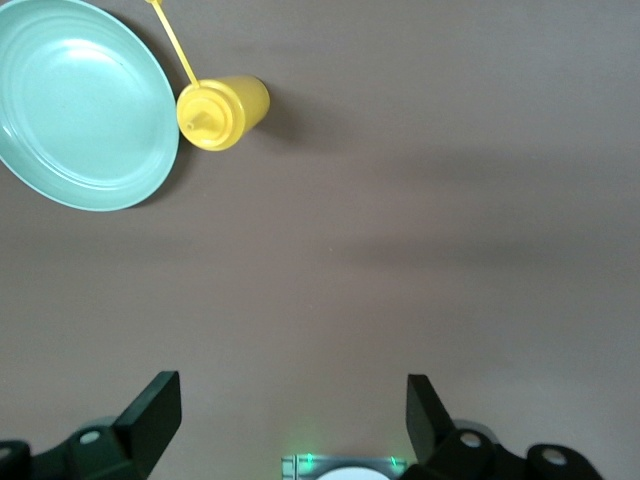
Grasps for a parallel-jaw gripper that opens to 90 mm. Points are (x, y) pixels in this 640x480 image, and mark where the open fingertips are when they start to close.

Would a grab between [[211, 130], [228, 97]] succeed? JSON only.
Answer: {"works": false, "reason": "too_narrow"}

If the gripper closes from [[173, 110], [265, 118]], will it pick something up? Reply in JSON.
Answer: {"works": true}

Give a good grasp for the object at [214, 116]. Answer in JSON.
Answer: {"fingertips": [[174, 108], [263, 107]]}

